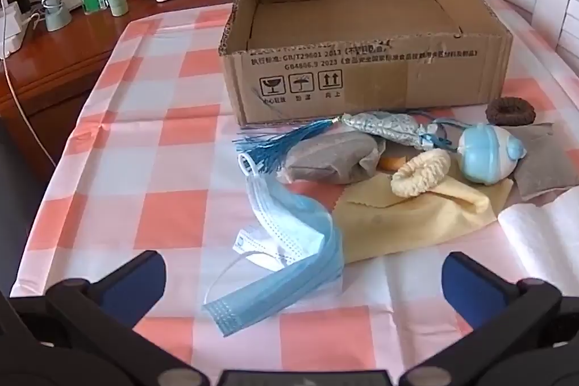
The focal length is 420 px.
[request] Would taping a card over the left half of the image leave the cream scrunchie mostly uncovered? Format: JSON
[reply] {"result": "yes"}
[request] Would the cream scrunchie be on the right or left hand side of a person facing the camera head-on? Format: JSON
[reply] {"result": "left"}
